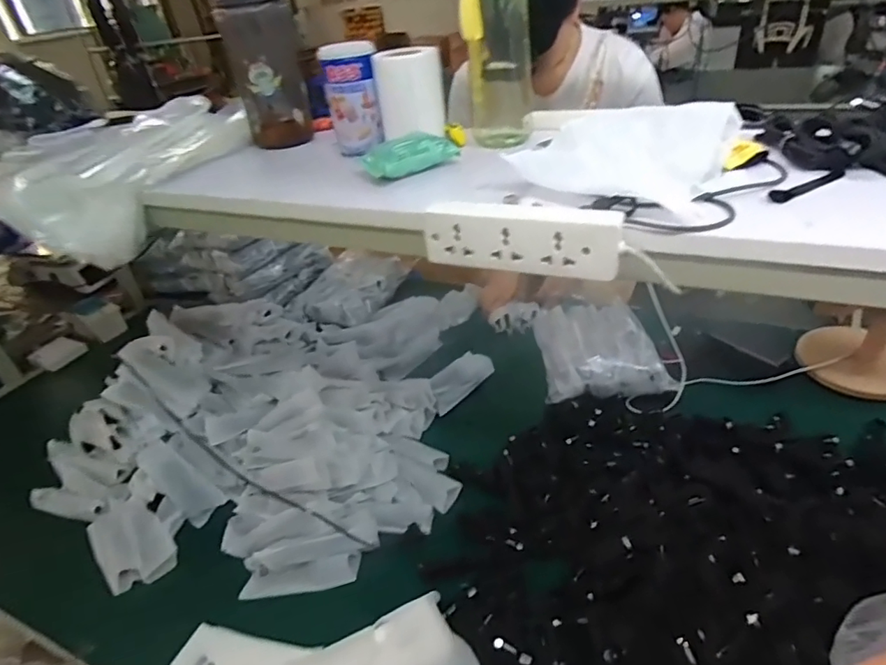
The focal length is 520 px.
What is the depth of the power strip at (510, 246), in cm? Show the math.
Edge pixels: (422, 228), (620, 248)
Actual size ≈ 17.1 cm
Size in the image = √((620 − 422)² + (248 − 228)²) = 199 px
Distance = focal length × actual size ÷ size in the image = 520 × 17.1 ÷ 199 = 44.7 cm
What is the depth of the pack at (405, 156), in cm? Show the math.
Edge pixels: (364, 169), (453, 142)
Actual size ≈ 10.4 cm
Size in the image = √((453 − 364)² + (169 − 142)²) = 93 px
Distance = focal length × actual size ÷ size in the image = 520 × 10.4 ÷ 93 = 58.2 cm
